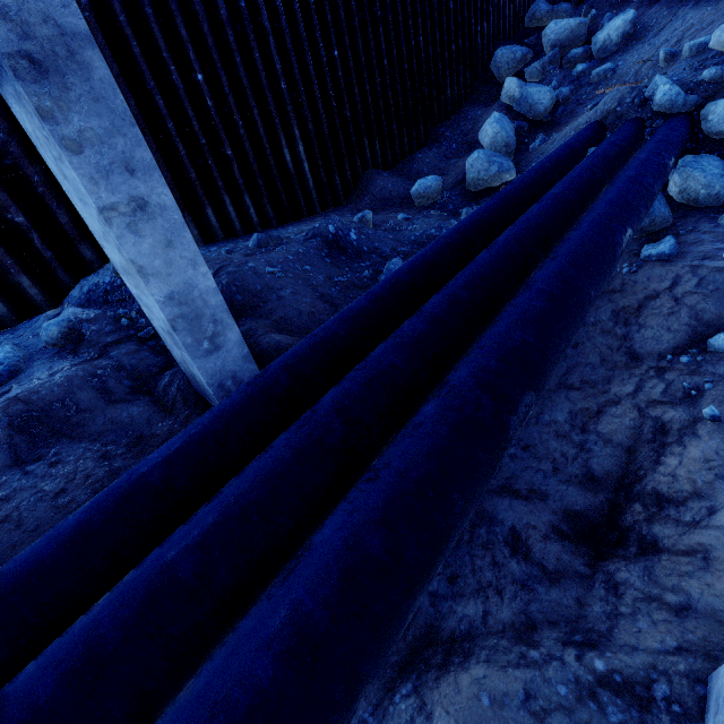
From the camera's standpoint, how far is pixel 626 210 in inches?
180

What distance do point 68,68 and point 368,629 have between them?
159 inches

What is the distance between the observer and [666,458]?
381 centimetres

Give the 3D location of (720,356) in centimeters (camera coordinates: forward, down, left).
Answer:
(432, -6, -427)

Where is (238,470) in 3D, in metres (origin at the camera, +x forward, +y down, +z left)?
(2.91, 0.87, 1.00)

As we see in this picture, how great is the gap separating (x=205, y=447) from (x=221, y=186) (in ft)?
23.0

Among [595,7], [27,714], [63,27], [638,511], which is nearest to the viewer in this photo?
[27,714]

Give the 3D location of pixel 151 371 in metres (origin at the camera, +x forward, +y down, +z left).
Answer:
(4.87, 0.13, 2.84)

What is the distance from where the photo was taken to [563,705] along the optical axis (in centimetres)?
253

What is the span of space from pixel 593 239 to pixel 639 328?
6.39ft

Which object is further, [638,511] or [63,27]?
[638,511]

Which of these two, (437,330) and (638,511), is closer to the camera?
(437,330)

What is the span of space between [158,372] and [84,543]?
291 cm

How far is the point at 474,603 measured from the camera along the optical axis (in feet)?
11.0

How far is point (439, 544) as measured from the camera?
2012 millimetres

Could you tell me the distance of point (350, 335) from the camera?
3.70m

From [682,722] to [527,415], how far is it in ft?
6.82

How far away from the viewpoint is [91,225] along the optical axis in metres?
3.26

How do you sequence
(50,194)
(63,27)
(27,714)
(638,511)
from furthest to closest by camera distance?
(50,194) > (638,511) > (63,27) > (27,714)

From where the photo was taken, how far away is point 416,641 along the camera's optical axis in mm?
3221

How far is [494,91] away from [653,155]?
10.7 m

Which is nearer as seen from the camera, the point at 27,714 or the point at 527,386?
the point at 27,714

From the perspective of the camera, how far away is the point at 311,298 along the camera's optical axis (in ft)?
19.6
